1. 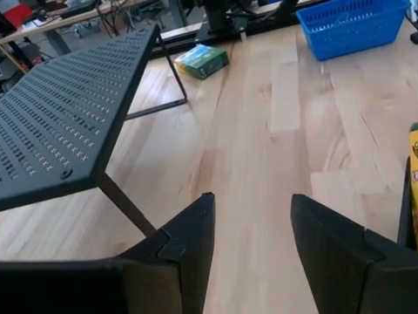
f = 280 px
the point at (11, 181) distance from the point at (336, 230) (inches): 9.6
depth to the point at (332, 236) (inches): 2.8
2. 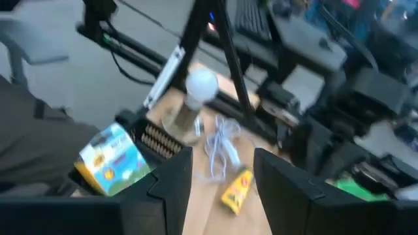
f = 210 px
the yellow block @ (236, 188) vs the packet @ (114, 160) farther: yellow block
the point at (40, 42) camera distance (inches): 22.5
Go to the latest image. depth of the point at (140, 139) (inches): 15.2
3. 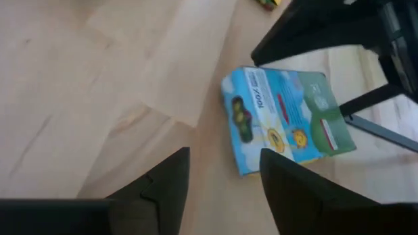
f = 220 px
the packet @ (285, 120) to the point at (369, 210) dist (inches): 4.3
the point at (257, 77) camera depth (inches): 6.1
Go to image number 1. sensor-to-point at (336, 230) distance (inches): 2.8
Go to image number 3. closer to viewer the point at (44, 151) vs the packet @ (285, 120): point at (44, 151)
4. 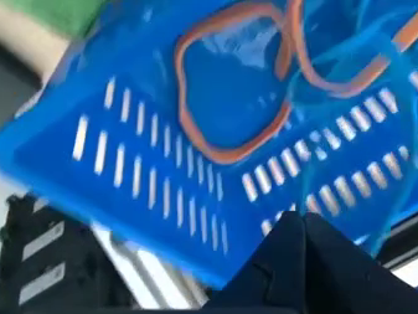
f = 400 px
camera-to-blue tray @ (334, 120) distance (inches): 6.6
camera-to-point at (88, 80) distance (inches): 3.3
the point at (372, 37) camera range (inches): 5.4
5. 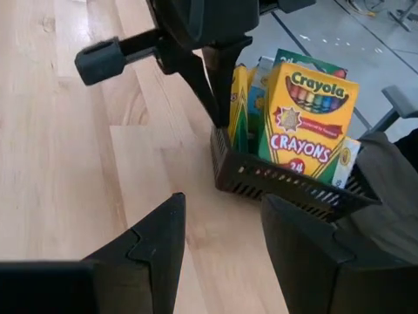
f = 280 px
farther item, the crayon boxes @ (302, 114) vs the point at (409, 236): point at (409, 236)
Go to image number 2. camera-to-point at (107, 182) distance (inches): 10.6
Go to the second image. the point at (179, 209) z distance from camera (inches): 3.2
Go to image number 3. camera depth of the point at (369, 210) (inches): 1.7
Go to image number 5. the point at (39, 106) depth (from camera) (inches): 11.0
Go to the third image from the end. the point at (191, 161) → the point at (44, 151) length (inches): 3.0
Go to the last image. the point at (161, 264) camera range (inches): 2.7
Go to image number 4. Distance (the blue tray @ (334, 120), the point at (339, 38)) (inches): 1.5
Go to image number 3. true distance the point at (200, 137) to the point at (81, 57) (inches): 3.4
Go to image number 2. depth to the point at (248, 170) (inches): 17.1
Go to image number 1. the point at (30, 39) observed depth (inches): 116.2
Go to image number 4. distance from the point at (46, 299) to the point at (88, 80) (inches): 11.2
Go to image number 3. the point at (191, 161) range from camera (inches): 5.4
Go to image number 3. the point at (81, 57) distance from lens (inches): 5.1
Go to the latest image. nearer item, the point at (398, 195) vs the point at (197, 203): point at (197, 203)
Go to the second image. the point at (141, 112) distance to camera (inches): 17.4
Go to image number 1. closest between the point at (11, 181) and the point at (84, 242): point at (11, 181)
